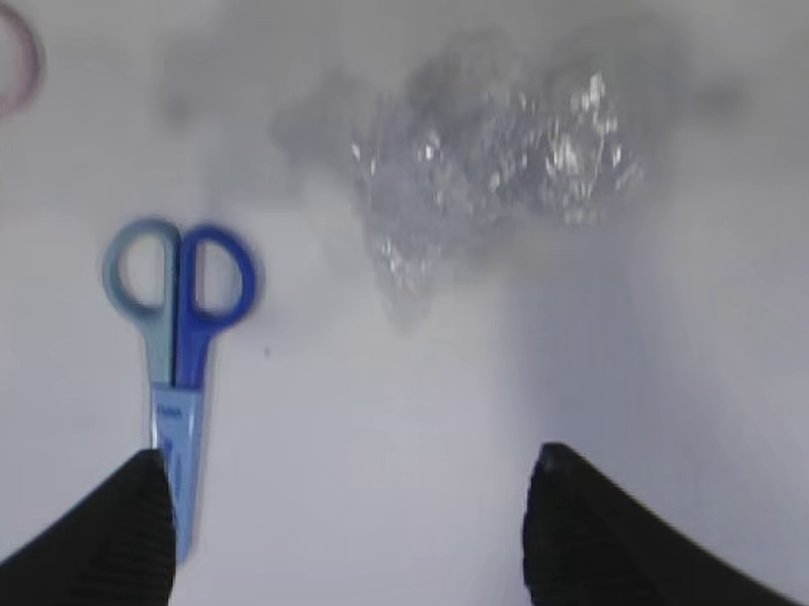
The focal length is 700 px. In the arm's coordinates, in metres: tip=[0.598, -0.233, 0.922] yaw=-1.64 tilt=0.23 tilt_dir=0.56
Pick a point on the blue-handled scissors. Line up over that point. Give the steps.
Blue-handled scissors: pixel (180, 324)
Going straight down, the gripper lands at: (388, 306)
Offset right in the image ≈ -0.073 m
Offset up in the image ≈ -0.007 m
Image right, in the arm's axes = (cos(yaw), sin(yaw)) = (cos(-1.64), sin(-1.64)) = (-0.069, -0.998)
Image up, in the arm's axes = (-sin(yaw), cos(yaw)) = (0.998, -0.069)
Move = offset right * image right + offset up * image up = -0.073 * (-0.069, -0.998) + (-0.007) * (0.998, -0.069) = (-0.002, 0.073) m
New position = tip + move = (0.598, -0.233) + (-0.002, 0.073) = (0.596, -0.160) m
Length of the move = sqrt((-0.002)^2 + 0.073^2) = 0.073 m
Already lined up (within 0.02 m)? 0.073 >= 0.02, so no
